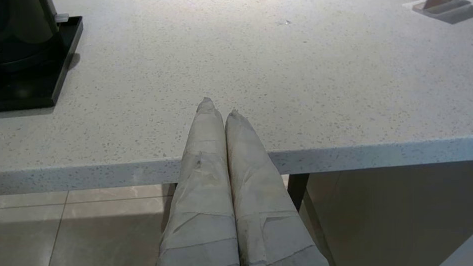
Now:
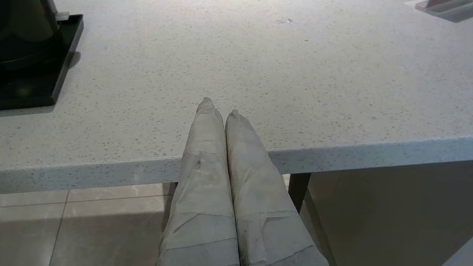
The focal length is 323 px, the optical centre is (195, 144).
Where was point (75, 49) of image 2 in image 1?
[75, 50]
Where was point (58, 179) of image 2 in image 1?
[58, 180]
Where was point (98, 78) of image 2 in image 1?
[97, 80]
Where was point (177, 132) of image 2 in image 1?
[177, 133]
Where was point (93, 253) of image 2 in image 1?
[92, 254]
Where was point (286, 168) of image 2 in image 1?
[285, 169]
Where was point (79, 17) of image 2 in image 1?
[79, 18]
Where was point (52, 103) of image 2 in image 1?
[52, 104]
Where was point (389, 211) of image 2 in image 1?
[387, 211]
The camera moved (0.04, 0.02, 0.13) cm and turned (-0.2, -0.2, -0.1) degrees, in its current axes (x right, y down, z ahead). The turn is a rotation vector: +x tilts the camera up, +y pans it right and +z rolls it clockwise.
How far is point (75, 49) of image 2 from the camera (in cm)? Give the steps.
In image 1: (75, 50)
Lens distortion: small
With the camera's turn undone = (75, 50) rotated by (0.2, 0.2, 0.1) degrees = (76, 49)
Parallax in x = 76 - 75 = 1 px, too small to triangulate
Depth ≈ 49.2 cm
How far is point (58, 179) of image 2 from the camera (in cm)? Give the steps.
In image 1: (58, 180)
Lens distortion: small
With the camera's turn undone = (58, 180) rotated by (0.2, 0.2, 0.1) degrees = (59, 179)
Parallax in x = 59 - 58 = 1 px, too small to triangulate
Depth ≈ 32.6 cm
